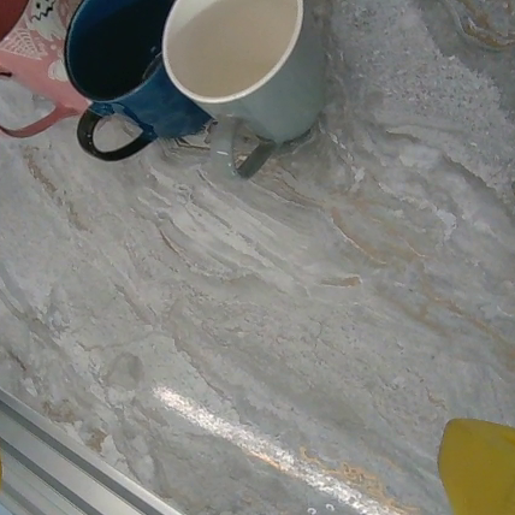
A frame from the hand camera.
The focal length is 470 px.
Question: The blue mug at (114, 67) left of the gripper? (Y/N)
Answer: Y

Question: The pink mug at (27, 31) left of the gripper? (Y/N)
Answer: Y

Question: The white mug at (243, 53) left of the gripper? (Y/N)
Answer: N

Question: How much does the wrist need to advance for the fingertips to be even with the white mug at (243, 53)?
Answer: The white mug at (243, 53) is 0.241m ahead.

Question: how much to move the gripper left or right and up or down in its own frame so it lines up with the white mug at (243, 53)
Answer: The gripper should go 0.017m to the right and 0.068m up.

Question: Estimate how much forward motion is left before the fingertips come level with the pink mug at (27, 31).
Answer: 0.270m ahead.

